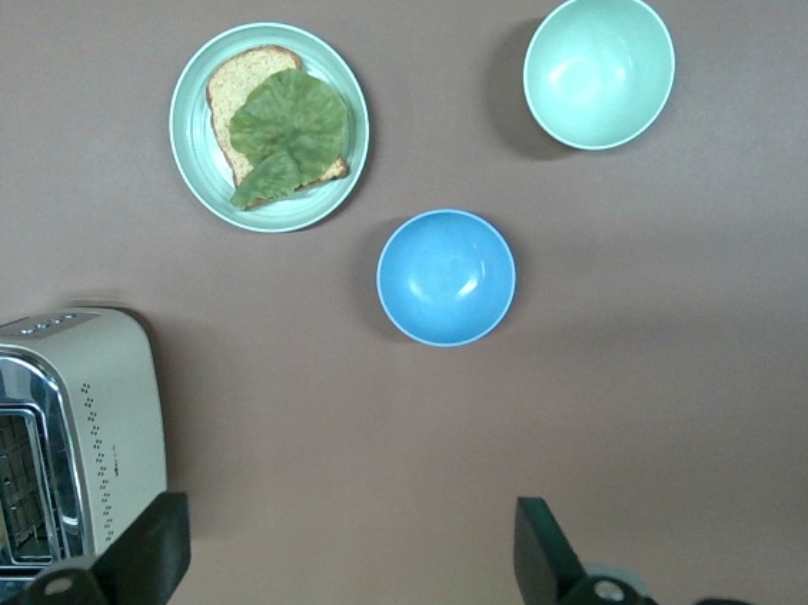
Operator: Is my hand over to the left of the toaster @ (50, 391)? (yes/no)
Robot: No
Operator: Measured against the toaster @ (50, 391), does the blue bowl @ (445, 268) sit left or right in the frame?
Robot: right
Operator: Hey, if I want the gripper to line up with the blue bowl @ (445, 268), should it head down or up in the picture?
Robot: up
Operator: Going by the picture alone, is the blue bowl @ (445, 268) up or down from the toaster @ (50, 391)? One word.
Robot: up
